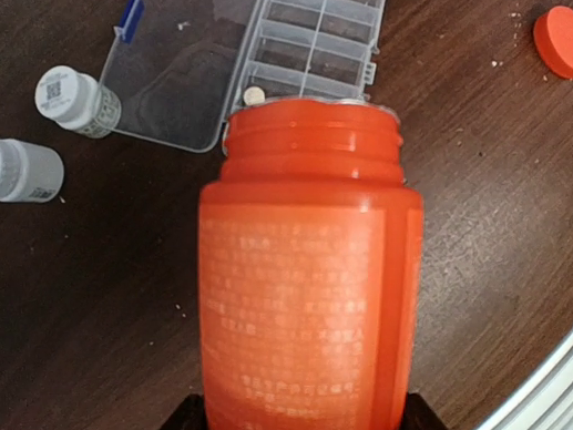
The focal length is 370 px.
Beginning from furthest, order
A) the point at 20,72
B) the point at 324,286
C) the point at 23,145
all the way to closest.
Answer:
the point at 20,72, the point at 23,145, the point at 324,286

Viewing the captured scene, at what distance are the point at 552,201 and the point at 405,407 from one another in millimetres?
200

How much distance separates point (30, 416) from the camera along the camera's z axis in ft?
0.64

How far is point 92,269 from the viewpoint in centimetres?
19.6

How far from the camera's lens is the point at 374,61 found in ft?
0.66

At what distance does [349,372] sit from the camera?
64mm

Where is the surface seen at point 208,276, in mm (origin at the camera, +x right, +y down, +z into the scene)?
(-16, 13, 74)

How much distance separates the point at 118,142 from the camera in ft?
0.64

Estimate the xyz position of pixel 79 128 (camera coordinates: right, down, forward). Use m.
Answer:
(-0.104, -0.044, 0.165)

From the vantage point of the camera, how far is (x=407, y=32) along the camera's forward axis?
20.1cm

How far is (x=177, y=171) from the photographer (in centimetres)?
19.7

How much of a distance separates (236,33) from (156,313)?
0.543 feet

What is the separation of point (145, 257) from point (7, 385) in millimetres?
153

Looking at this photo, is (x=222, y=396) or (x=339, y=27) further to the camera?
(x=339, y=27)

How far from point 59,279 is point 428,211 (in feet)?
0.73

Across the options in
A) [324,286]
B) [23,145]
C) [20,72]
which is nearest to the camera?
[324,286]

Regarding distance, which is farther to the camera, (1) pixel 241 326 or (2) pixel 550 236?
(2) pixel 550 236

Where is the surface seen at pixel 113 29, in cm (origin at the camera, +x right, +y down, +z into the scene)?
(-10.7, -11.5, 19.4)

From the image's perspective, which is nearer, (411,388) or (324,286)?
(324,286)

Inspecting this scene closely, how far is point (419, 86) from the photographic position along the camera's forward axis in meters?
0.20

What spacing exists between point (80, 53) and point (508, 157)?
0.902 ft

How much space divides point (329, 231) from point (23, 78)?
0.790 feet

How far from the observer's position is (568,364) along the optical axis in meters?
0.21
